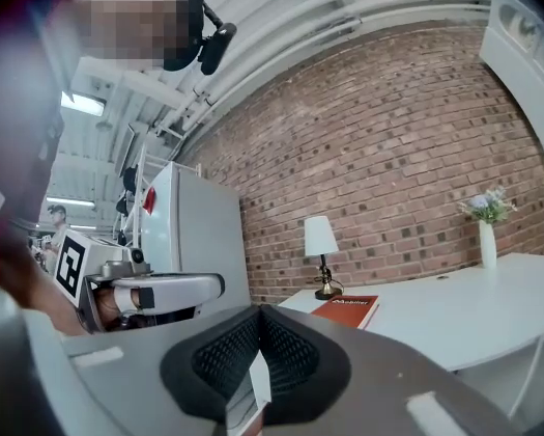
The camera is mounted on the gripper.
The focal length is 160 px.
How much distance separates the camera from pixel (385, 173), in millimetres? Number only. 737
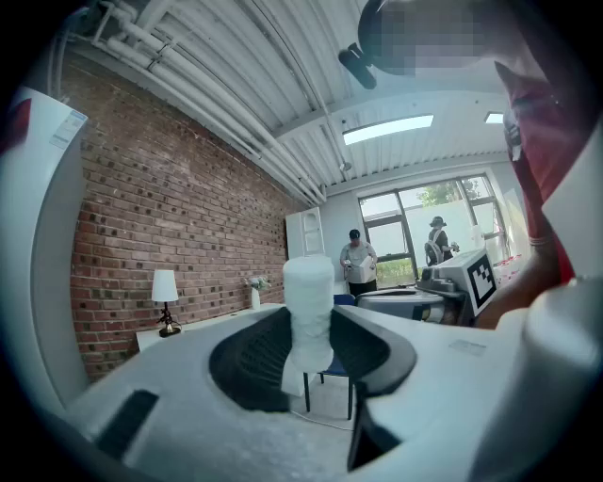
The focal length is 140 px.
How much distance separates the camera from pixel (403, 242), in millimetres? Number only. 2747
